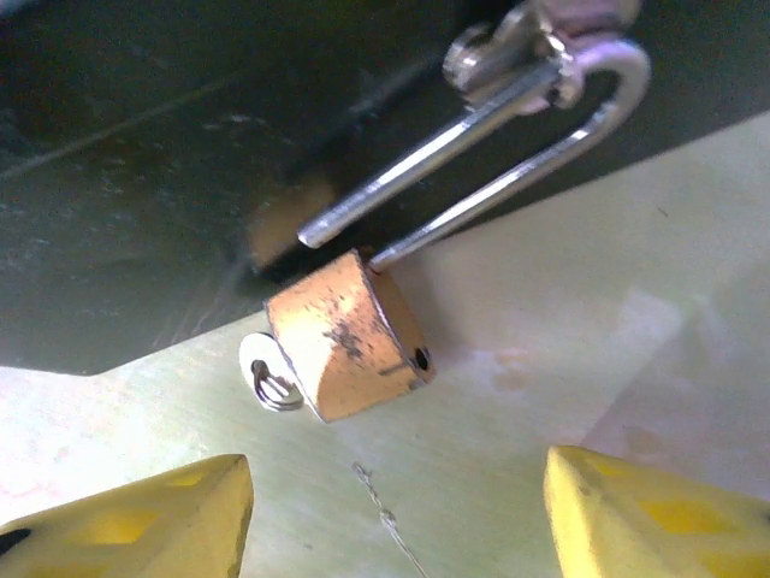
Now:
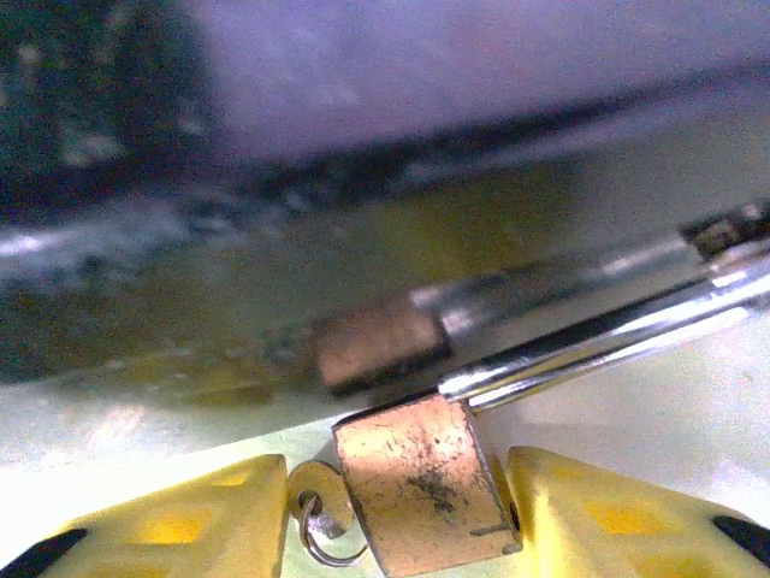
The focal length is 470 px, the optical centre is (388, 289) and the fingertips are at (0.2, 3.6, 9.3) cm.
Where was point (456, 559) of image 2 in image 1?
[372, 398]
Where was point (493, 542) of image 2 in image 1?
[400, 379]
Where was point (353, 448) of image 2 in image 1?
[280, 314]
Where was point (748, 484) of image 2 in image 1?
[656, 310]
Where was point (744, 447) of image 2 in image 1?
[654, 278]
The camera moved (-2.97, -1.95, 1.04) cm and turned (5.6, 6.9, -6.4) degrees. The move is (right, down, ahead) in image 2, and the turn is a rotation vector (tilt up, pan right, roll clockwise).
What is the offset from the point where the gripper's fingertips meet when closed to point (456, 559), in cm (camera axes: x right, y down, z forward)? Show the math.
Match in image 1: (372, 398)
Lens distortion: small
Without the rotation = (372, 398) rotated by (-5.6, -6.9, 6.4) degrees = (298, 444)
Shift in x = 298 - 456 = -158 px
Pixels from centre = 298 - 388 = -90 px
Depth = (focal length * move right - pixels from centre * move ahead) / shift = (470 * (-2.97) - (-90) * 1.04) / (-158) = (-1395.9 - (-93.6)) / (-158) = -1302.3 / (-158) = 8.2 cm
Right of the camera = (x - centre x) * depth / focal length = (456 - 388) * 8.2 / 470 = 1.2 cm
Down from the camera = (y - centre y) * depth / focal length = (559 - 289) * 8.2 / 470 = 4.7 cm
From the fingertips = (right, down, depth) - fingertips = (1.2, 4.7, 8.2) - (0.2, 3.6, 9.3) = (1.0, 1.1, -1.1) cm
Between the fingers? yes
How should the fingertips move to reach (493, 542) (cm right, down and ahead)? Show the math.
Match in image 1: (400, 379)
Lens distortion: small
Without the rotation = (400, 379) rotated by (-5.6, -6.9, 6.4) degrees = (330, 426)
Shift in x = 330 - 493 = -163 px
Pixels from centre = 330 - 388 = -58 px
Depth = (focal length * move right - pixels from centre * move ahead) / shift = (470 * (-2.97) - (-58) * 1.04) / (-163) = (-1395.9 - (-60.32)) / (-163) = -1335.58 / (-163) = 8.2 cm
Right of the camera = (x - centre x) * depth / focal length = (493 - 388) * 8.2 / 470 = 1.8 cm
Down from the camera = (y - centre y) * depth / focal length = (542 - 289) * 8.2 / 470 = 4.4 cm
From the fingertips = (right, down, depth) - fingertips = (1.8, 4.4, 8.2) - (0.2, 3.6, 9.3) = (1.6, 0.8, -1.1) cm
Between the fingers? yes
